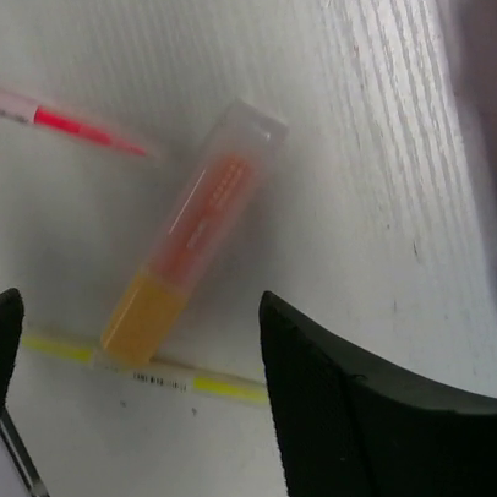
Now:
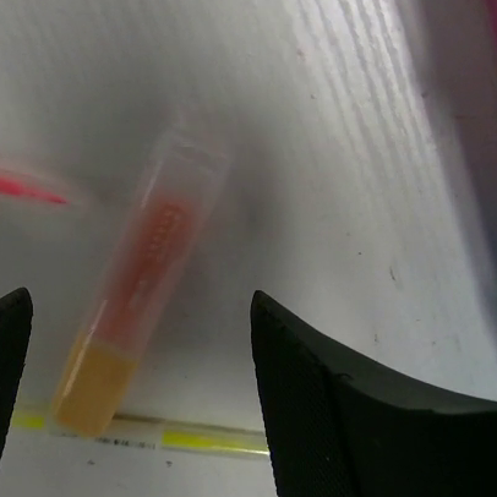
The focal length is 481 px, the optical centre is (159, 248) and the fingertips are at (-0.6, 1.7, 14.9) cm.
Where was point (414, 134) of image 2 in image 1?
[444, 126]
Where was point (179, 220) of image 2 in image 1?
[240, 175]
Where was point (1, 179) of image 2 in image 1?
[95, 130]
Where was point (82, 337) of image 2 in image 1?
[141, 274]
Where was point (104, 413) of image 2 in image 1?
[148, 346]
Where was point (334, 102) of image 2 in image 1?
[380, 92]
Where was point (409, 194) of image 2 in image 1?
[436, 177]
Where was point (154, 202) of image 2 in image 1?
[222, 158]
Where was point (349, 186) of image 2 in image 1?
[385, 166]
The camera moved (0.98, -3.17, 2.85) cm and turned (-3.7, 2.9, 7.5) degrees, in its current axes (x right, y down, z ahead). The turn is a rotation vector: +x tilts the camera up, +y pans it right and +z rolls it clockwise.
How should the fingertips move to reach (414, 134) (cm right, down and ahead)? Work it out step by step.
Match in image 1: (444, 126)
Lens distortion: small
Corrected for the turn = (444, 126) rotated by (3.7, -2.9, -7.5) degrees = (398, 62)
Parallax in y = 62 − 134 = -72 px
Pixels from centre = 62 − 248 = -186 px
Depth = (focal length × move down − pixels from centre × move ahead) ÷ parallax = (481 × (-3.17) − (-186) × 2.85) ÷ (-72) = (-1524.77 − (-530.1)) ÷ (-72) = -994.67 ÷ (-72) = 13.8 cm
Right of the camera = (x − centre x) × depth ÷ focal length = (414 − 159) × 13.8 ÷ 481 = 7.3 cm
Down from the camera = (y − centre y) × depth ÷ focal length = (134 − 248) × 13.8 ÷ 481 = -3.3 cm
From the fingertips = (right, down, depth) − fingertips = (7.3, -3.3, 13.8) − (-0.6, 1.7, 14.9) = (7.9, -5.0, -1.1) cm
Between the fingers? no
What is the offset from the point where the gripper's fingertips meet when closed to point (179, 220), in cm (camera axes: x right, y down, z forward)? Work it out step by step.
Match in image 1: (240, 175)
Lens distortion: small
Corrected for the turn = (240, 175) rotated by (3.7, -2.9, -7.5) degrees = (204, 135)
Parallax in y = 135 − 220 = -85 px
Pixels from centre = 135 − 248 = -113 px
Depth = (focal length × move down − pixels from centre × move ahead) ÷ parallax = (481 × (-3.17) − (-113) × 2.85) ÷ (-85) = (-1524.77 − (-322.05)) ÷ (-85) = -1202.72 ÷ (-85) = 14.1 cm
Right of the camera = (x − centre x) × depth ÷ focal length = (179 − 159) × 14.1 ÷ 481 = 0.6 cm
Down from the camera = (y − centre y) × depth ÷ focal length = (220 − 248) × 14.1 ÷ 481 = -0.8 cm
From the fingertips = (right, down, depth) − fingertips = (0.6, -0.8, 14.1) − (-0.6, 1.7, 14.9) = (1.2, -2.5, -0.8) cm
Between the fingers? no
